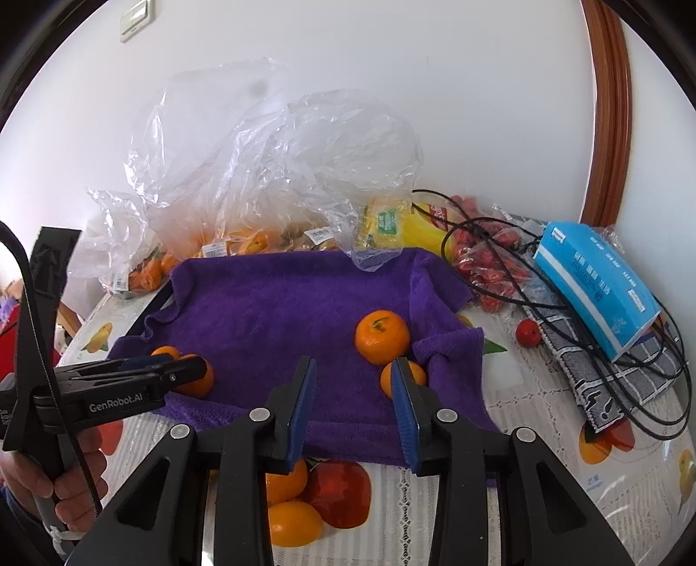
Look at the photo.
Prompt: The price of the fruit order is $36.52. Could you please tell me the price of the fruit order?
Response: The price of the fruit order is $36.52.

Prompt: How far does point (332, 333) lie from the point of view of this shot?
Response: 0.252 m

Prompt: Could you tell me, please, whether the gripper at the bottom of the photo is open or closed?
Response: It is open.

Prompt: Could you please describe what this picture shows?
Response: A gripper reaches towards a purple towel with orange fruits on it, on a patterned tabletop with plastic bags of fruit, a blue box and a black cable around it, while a hand holds another gripper device at the left.

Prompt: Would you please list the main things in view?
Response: Orange fruits, purple towel, plastic bags, small red fruits, blue box, black cable, grippers, a hand.

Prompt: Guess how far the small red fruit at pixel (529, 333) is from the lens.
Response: 0.208 m

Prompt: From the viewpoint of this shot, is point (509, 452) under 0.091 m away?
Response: yes

